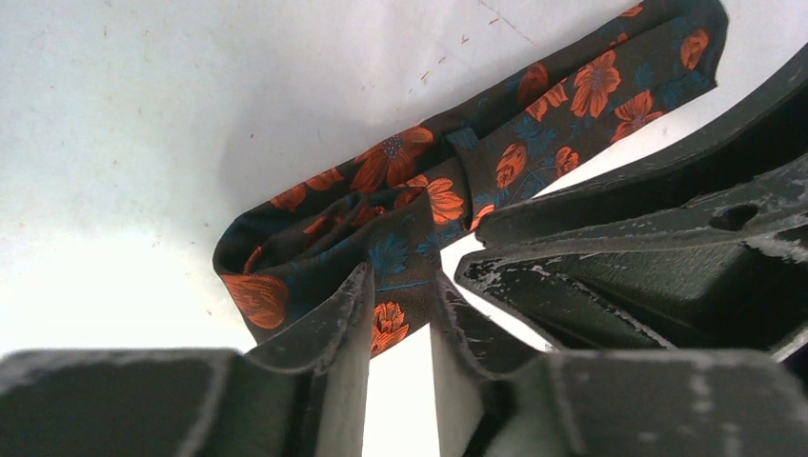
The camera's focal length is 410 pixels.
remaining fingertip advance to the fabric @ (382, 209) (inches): 1.1
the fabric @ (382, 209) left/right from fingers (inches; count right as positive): -0.3
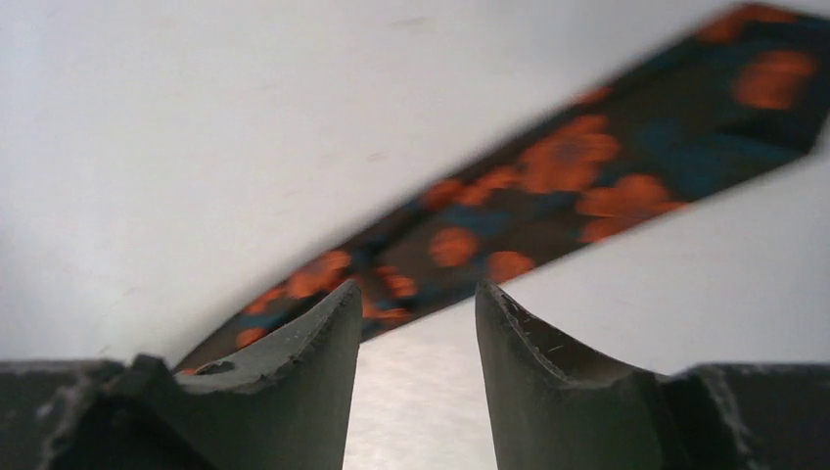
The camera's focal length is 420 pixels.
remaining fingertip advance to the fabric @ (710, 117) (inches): 3.2
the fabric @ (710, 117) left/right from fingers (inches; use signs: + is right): 5.3
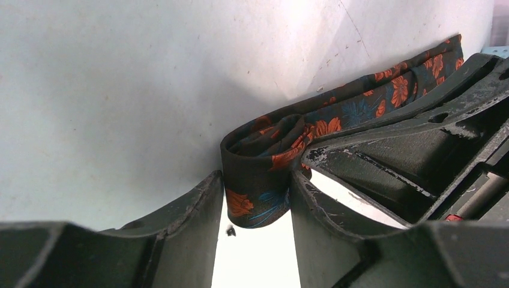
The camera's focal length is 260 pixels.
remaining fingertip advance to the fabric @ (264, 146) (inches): 0.3
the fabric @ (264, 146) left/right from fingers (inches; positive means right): 0.3
